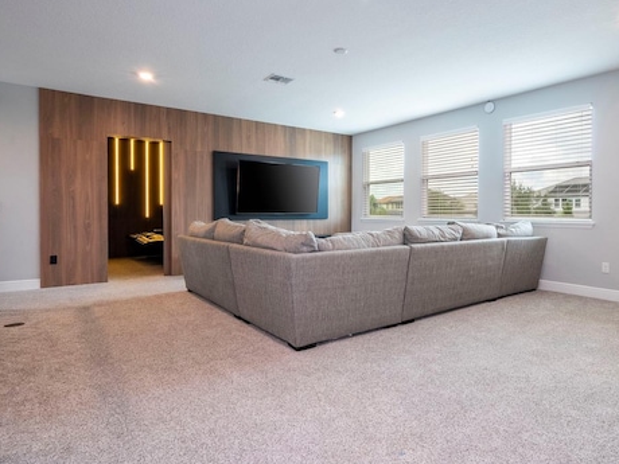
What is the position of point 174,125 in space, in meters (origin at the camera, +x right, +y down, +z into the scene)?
(-1.96, -1.58, 5.90)

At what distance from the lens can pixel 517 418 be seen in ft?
5.64

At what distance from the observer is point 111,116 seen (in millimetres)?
5470

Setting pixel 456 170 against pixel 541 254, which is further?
pixel 456 170

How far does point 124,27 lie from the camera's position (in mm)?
3299

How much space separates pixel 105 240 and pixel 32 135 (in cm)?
151

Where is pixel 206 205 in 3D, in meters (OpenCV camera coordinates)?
(-1.57, -0.43, 6.25)

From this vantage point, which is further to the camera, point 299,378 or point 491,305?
point 491,305

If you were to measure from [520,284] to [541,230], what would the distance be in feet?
2.70

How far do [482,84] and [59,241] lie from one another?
18.3ft

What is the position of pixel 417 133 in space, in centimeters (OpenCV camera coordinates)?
(181, -163, 620)

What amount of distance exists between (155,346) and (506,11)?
3.53m

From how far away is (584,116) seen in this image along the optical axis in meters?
4.06

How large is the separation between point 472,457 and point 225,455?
952 millimetres

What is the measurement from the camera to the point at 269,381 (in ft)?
7.32

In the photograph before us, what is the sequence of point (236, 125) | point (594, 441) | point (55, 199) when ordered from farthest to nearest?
1. point (236, 125)
2. point (55, 199)
3. point (594, 441)

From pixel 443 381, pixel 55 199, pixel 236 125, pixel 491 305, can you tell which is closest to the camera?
pixel 443 381

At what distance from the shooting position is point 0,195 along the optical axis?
4.96 meters

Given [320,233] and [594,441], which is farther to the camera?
[320,233]

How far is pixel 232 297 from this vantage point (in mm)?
3506

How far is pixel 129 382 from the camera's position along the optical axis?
2283 mm

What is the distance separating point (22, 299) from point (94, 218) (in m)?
1.29

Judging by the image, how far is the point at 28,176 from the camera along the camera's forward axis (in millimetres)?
5091
